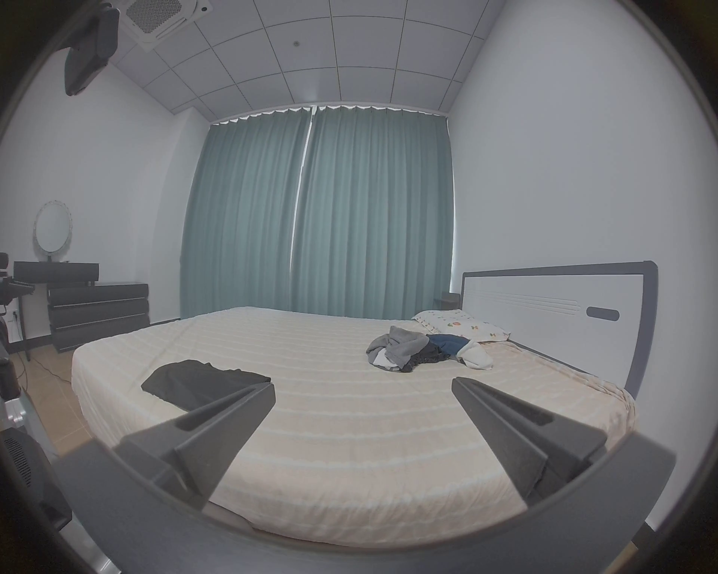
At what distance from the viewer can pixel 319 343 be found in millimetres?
914

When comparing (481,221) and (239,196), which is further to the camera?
(239,196)

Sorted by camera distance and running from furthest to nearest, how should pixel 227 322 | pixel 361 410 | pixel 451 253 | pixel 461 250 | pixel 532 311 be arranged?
pixel 451 253 > pixel 461 250 > pixel 227 322 > pixel 532 311 > pixel 361 410

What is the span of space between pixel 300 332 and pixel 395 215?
1503mm

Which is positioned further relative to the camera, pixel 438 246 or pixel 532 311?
pixel 438 246

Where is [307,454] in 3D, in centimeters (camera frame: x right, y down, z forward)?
(-9.4, 30.7, 28.3)

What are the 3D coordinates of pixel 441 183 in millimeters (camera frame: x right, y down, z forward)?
(913, -1150, 1889)

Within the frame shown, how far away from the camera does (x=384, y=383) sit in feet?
1.900

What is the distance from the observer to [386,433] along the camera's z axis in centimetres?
35.6

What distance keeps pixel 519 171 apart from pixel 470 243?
0.766m

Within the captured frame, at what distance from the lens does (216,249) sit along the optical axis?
196.6 centimetres

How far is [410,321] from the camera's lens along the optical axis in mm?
1584

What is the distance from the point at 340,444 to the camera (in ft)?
1.047

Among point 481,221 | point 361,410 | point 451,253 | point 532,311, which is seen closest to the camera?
point 361,410

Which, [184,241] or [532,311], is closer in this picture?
[532,311]

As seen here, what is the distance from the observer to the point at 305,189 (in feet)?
6.294

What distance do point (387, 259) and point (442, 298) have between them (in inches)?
27.84

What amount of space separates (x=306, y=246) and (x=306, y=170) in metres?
0.869

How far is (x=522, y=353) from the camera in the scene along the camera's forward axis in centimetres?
79.1

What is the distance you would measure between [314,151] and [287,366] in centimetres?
224.4

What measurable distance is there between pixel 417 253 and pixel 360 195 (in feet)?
2.795

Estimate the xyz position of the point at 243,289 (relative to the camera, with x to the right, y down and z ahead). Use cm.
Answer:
(-129.2, 2.1, 199.2)

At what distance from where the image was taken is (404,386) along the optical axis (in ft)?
1.845
